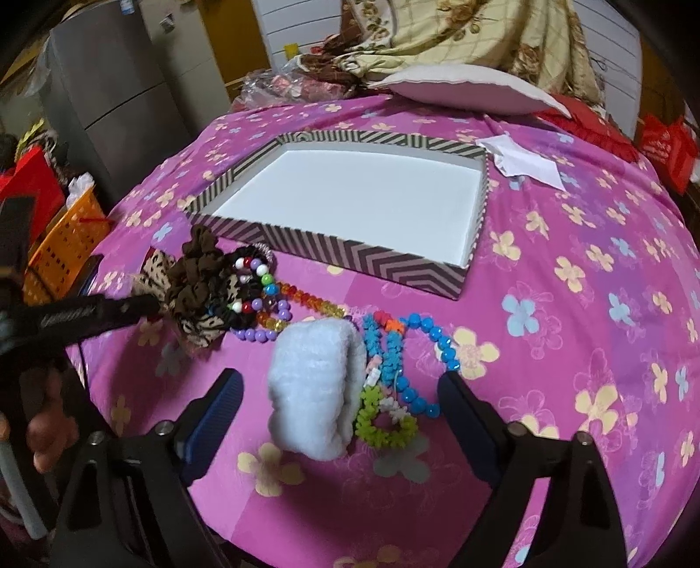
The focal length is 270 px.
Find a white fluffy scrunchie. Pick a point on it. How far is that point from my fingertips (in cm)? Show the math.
Where the fingertips would meet: at (339, 372), depth ≈ 12.9 cm
White fluffy scrunchie: at (319, 358), depth ≈ 13.8 cm
Ahead = object depth - fingertip depth = 13.8 - 12.9 = 0.9 cm
Right of the fingertips ≈ -1.1 cm
Down from the fingertips ≈ -0.5 cm
Straight-line distance = √(ahead² + right² + down²) = √(0.9² + (-1.1)² + (-0.5)²) = 1.5 cm
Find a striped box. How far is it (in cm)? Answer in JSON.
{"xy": [443, 278], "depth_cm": 17.6}
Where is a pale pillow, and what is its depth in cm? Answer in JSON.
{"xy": [455, 85], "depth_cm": 36.0}
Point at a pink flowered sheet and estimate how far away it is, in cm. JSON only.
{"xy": [552, 336], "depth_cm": 15.4}
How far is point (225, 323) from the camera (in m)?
0.196
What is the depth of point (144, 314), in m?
0.166
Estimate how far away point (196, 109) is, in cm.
123.4
